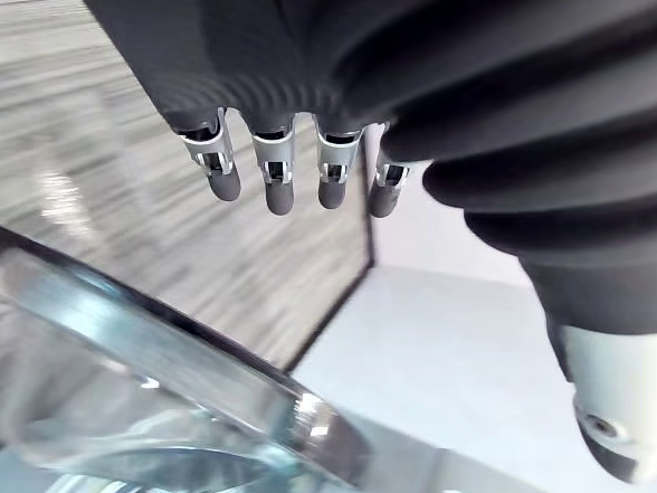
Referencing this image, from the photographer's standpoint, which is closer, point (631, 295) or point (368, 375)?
point (631, 295)

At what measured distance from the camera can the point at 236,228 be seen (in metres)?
0.914

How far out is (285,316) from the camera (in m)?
1.141

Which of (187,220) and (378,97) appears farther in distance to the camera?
(187,220)

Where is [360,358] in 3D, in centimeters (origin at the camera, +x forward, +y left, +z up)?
(121.3, -11.3, -40.7)

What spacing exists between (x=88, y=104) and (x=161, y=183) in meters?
0.181

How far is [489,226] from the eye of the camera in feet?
0.245

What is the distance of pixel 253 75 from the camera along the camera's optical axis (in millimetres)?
78

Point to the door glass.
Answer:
[149, 384]

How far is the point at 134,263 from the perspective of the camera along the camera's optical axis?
71.6cm

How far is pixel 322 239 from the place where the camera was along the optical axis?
1.245 meters

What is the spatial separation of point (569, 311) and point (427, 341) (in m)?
1.221

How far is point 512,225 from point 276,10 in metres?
0.061

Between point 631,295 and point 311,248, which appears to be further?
point 311,248

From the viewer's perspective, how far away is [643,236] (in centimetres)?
5.2

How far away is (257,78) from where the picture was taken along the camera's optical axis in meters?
0.079

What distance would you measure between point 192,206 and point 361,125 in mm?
786

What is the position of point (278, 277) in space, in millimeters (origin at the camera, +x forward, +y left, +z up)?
(1081, 160, -101)
